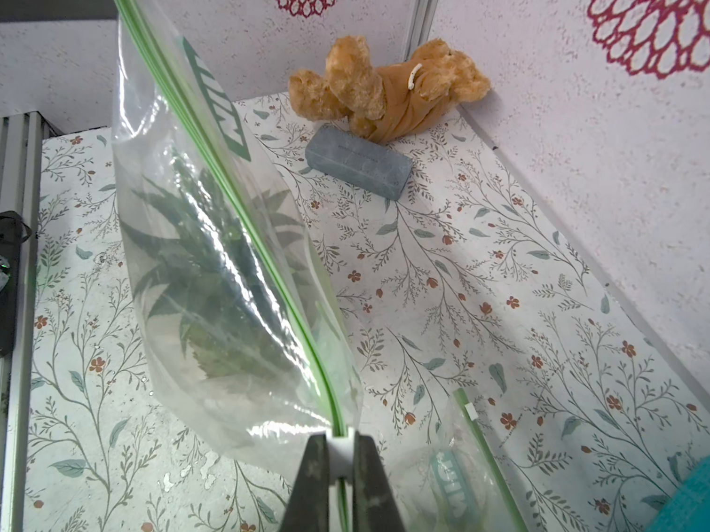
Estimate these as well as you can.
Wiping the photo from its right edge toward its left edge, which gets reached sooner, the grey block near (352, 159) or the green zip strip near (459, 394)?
the green zip strip
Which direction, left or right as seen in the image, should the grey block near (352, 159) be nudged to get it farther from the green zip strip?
left
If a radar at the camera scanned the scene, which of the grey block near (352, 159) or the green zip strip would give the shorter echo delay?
the green zip strip
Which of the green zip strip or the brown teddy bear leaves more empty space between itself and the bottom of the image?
the brown teddy bear
